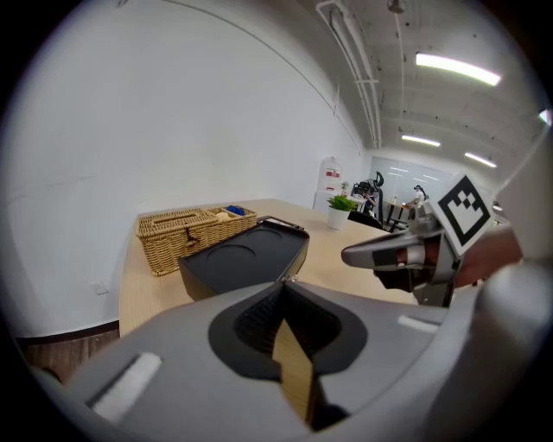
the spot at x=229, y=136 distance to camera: 72 centimeters
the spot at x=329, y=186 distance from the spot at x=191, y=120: 168 centimeters
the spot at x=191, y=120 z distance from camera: 53 centimeters
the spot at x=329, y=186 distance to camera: 171 centimeters
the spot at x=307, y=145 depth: 135 centimeters
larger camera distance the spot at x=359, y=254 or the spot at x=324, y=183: the spot at x=324, y=183
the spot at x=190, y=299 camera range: 18 centimeters
